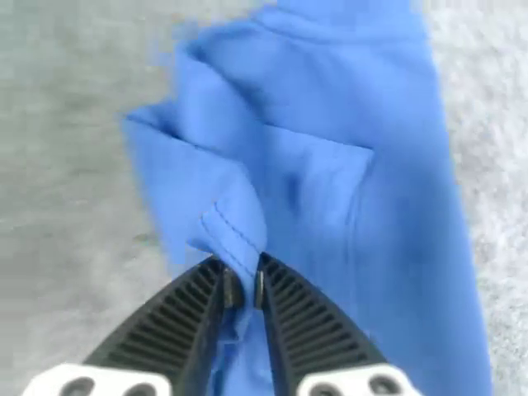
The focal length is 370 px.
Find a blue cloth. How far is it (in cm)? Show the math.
Pixel: (298, 148)
Edge pixels: (161, 241), (454, 183)
Span in pixels = sqrt((454 - 161)**2 + (241 - 183)**2) = 299 px
True span ~ 12.7 cm
Distance from the camera = focal length * true span / span in pixels = 370 * 12.7 / 299 = 15.7 cm
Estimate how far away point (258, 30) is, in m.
0.15
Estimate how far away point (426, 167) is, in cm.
15.9
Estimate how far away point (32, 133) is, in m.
0.14
